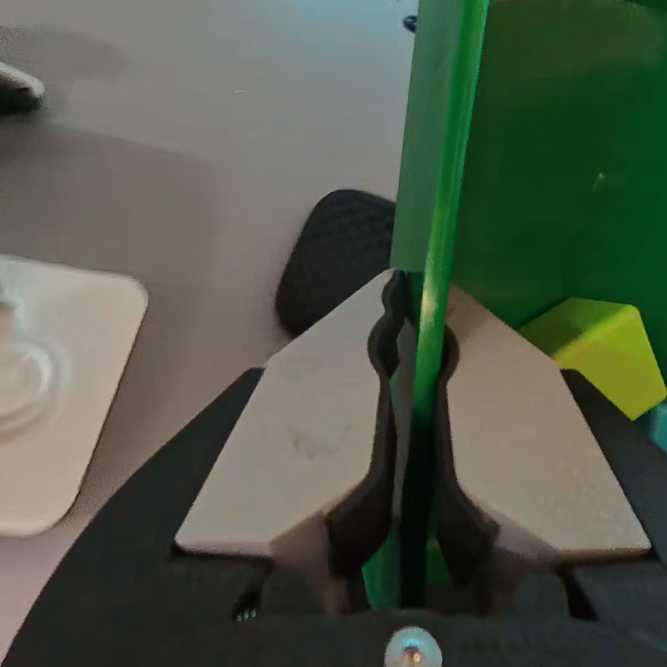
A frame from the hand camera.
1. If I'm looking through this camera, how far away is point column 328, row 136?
22.9 inches
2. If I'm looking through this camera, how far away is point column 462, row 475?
2.8 inches
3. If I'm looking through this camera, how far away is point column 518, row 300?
7.6 inches
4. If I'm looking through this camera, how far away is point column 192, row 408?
18.7 inches
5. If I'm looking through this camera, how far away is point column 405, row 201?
5.9 inches
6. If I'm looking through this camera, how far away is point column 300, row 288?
19.2 inches
